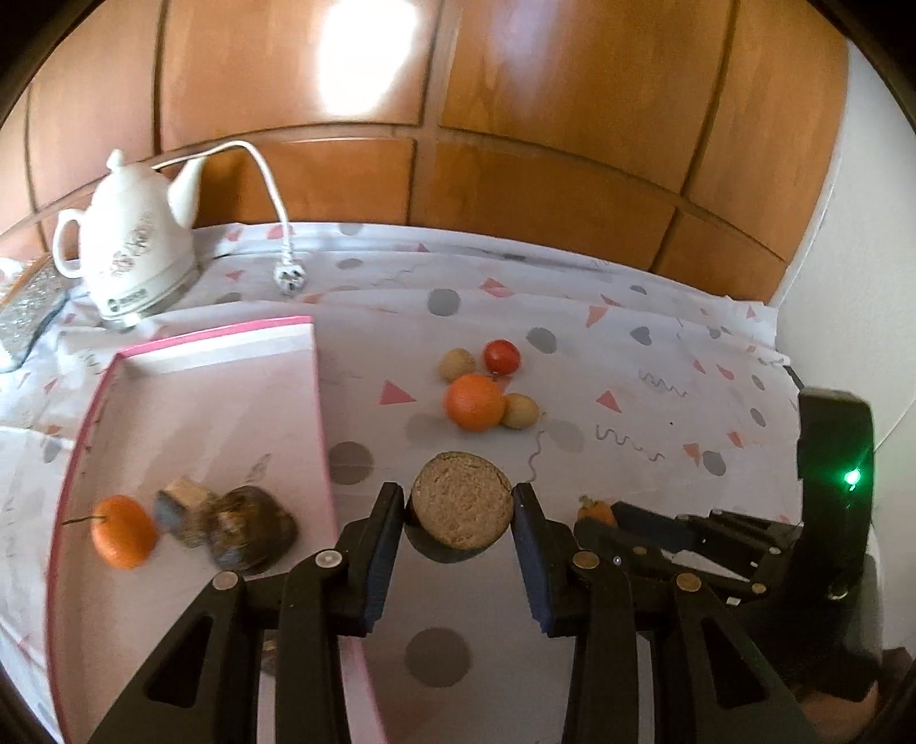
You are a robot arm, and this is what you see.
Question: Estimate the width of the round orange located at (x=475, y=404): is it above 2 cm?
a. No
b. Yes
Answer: b.

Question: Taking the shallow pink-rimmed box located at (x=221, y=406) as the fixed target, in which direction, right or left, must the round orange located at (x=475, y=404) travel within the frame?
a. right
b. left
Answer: b.

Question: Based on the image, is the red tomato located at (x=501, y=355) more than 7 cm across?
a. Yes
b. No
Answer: b.

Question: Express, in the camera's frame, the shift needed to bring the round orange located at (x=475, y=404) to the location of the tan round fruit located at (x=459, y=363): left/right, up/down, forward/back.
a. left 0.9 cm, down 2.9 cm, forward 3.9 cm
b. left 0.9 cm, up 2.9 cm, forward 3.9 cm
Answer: b.

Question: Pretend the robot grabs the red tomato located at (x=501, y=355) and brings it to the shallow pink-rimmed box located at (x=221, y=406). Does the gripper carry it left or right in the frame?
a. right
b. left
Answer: b.

